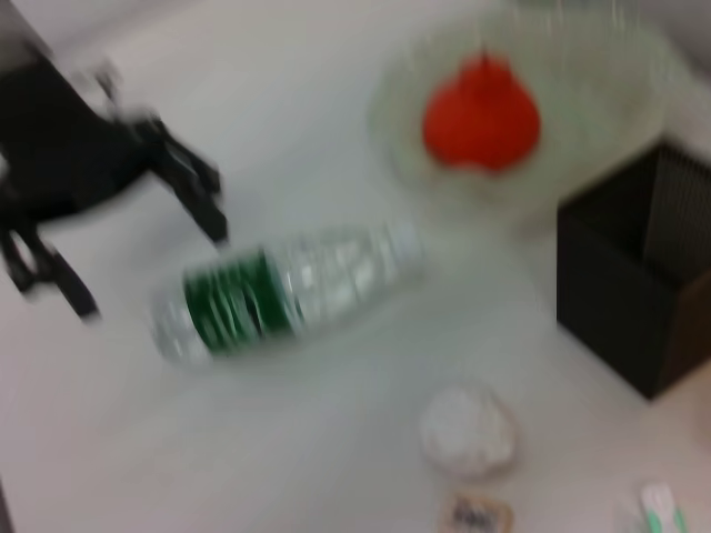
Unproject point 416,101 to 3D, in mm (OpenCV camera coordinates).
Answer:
(44, -138, 556)

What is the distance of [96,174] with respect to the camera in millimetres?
364

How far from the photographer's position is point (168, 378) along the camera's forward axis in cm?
47.4

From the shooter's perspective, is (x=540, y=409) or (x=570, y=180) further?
(x=570, y=180)

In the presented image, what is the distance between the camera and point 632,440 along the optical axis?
0.37 m

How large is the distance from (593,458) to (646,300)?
0.322ft

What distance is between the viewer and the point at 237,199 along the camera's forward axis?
1.983 ft

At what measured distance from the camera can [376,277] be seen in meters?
0.46

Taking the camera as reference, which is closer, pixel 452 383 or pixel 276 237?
pixel 452 383

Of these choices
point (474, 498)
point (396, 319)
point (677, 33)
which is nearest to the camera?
point (474, 498)

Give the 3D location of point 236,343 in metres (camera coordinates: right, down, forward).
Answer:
(-0.083, 0.049, 0.438)

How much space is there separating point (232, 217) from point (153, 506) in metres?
0.26

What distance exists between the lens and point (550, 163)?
0.50 metres

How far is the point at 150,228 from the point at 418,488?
1.167 ft

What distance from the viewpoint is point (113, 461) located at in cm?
43.8

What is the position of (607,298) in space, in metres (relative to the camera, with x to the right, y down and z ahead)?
(0.124, 0.015, 0.344)

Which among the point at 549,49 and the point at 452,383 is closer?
the point at 452,383

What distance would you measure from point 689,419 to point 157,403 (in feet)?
1.08

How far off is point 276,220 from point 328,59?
262mm

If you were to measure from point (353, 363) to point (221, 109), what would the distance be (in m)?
0.39

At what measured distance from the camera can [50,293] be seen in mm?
570

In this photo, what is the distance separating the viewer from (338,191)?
22.73 inches

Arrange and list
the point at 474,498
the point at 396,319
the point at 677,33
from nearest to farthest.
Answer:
the point at 474,498, the point at 396,319, the point at 677,33
